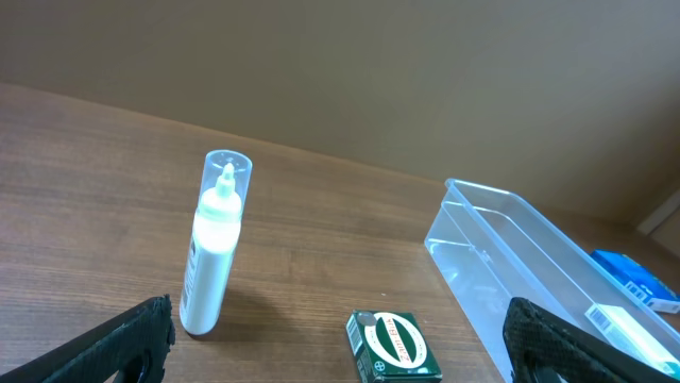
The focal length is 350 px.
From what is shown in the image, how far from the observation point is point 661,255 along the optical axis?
772 mm

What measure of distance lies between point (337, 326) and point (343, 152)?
383 mm

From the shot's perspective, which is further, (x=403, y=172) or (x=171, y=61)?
(x=403, y=172)

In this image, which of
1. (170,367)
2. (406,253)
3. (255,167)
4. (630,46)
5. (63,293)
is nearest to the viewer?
(170,367)

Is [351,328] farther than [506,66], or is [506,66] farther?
[506,66]

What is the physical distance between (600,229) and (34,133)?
1.056 m

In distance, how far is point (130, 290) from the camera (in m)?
0.277

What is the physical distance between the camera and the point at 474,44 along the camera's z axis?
1.868 ft

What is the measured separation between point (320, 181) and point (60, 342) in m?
0.372

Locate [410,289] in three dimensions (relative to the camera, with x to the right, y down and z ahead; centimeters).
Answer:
(7.9, 11.1, 39.1)

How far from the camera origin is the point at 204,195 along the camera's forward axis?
21.8cm

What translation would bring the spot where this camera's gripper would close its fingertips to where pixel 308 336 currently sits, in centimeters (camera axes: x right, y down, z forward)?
(-2.7, 9.0, 19.9)

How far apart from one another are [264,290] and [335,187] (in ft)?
0.824

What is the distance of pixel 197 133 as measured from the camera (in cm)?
54.7

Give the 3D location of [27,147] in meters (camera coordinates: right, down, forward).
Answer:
(-0.355, -0.051, 0.386)

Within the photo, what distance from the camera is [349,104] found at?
1.951 feet

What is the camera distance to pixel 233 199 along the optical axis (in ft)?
0.723

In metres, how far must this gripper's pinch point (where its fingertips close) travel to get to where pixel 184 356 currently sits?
0.206

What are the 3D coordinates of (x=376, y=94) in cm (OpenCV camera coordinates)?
(6.1, -16.8, 59.1)

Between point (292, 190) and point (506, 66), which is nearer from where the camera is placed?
point (292, 190)

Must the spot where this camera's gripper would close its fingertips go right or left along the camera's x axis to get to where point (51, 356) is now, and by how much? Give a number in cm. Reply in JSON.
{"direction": "left", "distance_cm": 5.2}

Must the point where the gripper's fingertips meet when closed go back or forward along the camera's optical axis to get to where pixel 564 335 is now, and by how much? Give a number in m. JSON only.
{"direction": "back", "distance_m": 0.024}

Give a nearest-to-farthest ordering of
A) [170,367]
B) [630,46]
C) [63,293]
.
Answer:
1. [170,367]
2. [63,293]
3. [630,46]

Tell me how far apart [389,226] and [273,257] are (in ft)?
0.640

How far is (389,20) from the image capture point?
1.736ft

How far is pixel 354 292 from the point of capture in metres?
0.360

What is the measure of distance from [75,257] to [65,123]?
262 millimetres
